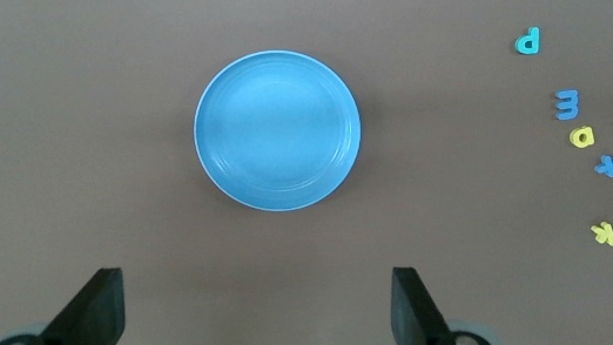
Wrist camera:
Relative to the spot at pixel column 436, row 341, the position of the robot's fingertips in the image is higher.
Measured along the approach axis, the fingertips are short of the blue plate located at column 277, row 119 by 396 mm.
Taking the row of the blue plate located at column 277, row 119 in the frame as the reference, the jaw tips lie below it.
